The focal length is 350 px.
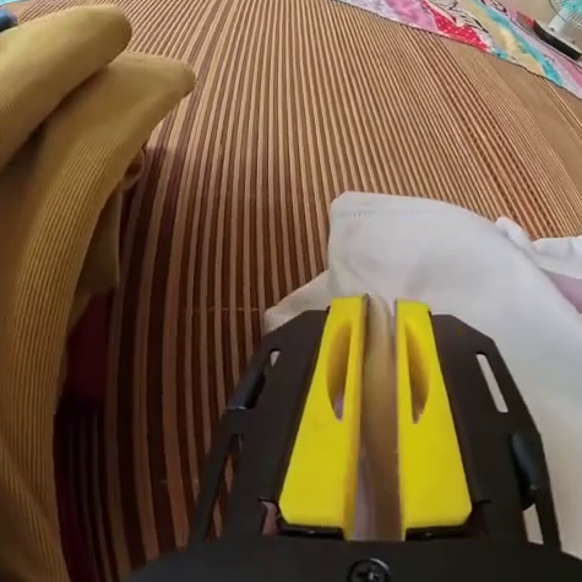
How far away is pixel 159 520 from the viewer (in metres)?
0.141

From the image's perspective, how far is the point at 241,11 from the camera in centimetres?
40.1

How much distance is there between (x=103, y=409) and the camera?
0.163m

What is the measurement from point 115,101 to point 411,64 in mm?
442

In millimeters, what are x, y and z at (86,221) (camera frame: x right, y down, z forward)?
(-74, -24, 114)

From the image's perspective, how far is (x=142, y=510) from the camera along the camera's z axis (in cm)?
14.2

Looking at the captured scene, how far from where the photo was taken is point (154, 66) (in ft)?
0.507

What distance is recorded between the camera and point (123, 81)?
0.447ft

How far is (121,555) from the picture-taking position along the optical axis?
5.07 inches

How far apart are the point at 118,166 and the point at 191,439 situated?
12.6 cm

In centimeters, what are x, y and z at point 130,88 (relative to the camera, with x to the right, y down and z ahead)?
(-7.8, -9.0, 13.9)

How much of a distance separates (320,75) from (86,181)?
31.6cm

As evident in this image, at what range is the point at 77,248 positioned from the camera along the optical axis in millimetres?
112

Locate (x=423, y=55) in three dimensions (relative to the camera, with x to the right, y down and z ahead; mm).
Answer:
(183, -371, 442)

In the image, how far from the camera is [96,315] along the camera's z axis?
6.89 inches
